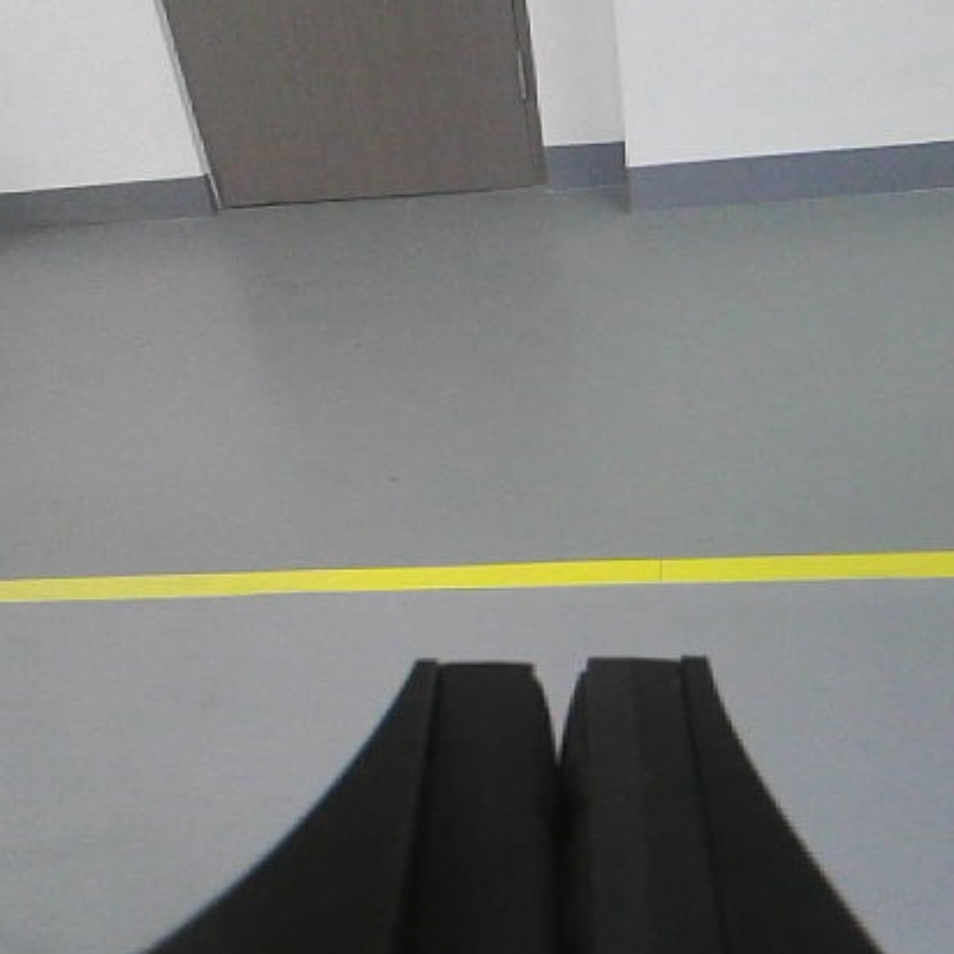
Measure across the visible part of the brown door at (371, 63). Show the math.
Actual span ≈ 90.7 cm
Opposite edges: (185, 76), (531, 53)
Span in the image = √((531 - 185)² + (76 - 53)²) = 347 px
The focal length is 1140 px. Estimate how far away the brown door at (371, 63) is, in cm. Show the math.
Depth = focal length × actual span / span in the image = 1140 × 90.7 / 347 = 298.0 cm
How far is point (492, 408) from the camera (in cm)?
203.1
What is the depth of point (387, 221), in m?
2.93
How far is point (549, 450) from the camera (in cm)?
188.0
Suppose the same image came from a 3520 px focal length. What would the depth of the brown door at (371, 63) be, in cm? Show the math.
Depth = focal length × actual span / span in the image = 3520 × 90.7 / 347 = 920.1 cm
